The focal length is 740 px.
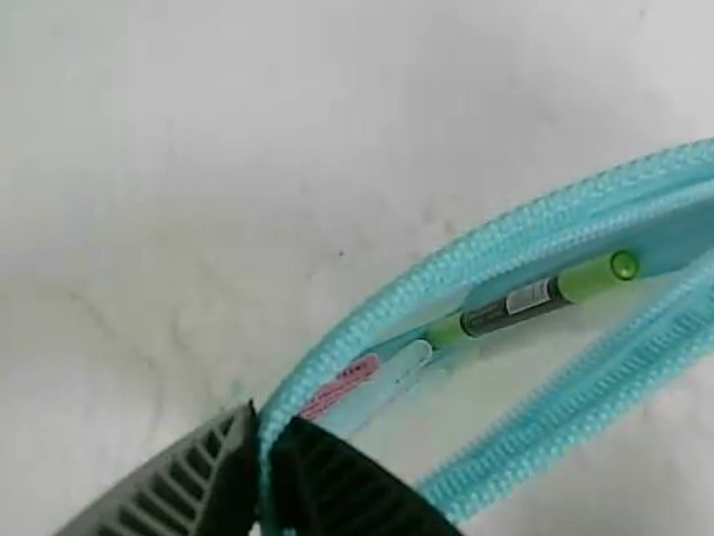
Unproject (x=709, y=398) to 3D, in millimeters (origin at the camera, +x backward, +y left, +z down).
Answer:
(-313, -142, 53)

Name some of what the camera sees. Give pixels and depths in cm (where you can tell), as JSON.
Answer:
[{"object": "pouch", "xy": [548, 355], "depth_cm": 31.3}, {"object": "green pen", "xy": [541, 294]}]

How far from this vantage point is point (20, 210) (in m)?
0.33

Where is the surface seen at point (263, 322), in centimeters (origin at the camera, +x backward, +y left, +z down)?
(-31.8, 4.0, 2.3)

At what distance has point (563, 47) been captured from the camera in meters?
0.35

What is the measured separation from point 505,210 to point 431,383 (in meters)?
0.08

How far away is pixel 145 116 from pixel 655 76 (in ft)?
0.76

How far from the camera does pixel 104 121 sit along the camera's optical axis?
0.34 metres

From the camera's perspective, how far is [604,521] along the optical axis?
30.1cm

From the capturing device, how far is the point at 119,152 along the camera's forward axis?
33.8 cm

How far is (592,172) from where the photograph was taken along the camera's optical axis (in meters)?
0.34

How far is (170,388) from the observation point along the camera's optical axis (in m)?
0.31

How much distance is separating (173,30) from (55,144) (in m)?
0.08

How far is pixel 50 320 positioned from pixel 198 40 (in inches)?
5.83

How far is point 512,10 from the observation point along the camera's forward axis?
356mm
